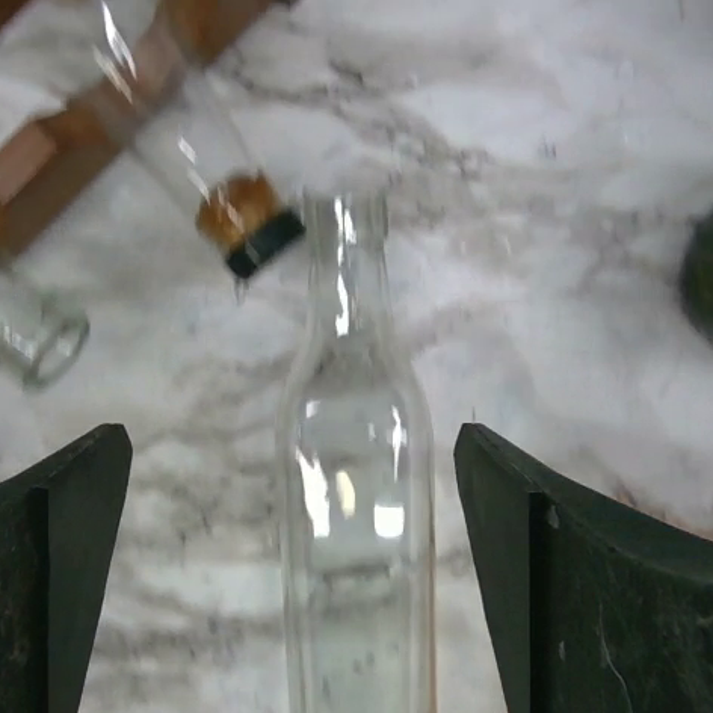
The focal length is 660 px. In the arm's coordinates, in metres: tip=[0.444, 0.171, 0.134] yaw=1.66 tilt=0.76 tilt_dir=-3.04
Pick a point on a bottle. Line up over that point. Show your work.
Bottle: pixel (355, 464)
Where the gripper would land: (310, 368)
Error right in the image: about 0.018 m
Error up in the image: about -0.040 m
Image right, in the arm's axes = (cos(yaw), sin(yaw)) = (cos(1.66), sin(1.66)) = (-0.089, 0.996)
Image up, in the arm's axes = (-sin(yaw), cos(yaw)) = (-0.996, -0.089)
Move = error right * image right + error up * image up = 0.018 * (-0.089, 0.996) + (-0.040) * (-0.996, -0.089) = (0.038, 0.021) m
Goal = tip + move = (0.444, 0.171) + (0.038, 0.021) = (0.482, 0.192) m
Length of the move = sqrt(0.038^2 + 0.021^2) = 0.043 m
Lined up to begin with (within 0.02 m)? 0.043 >= 0.02, so no
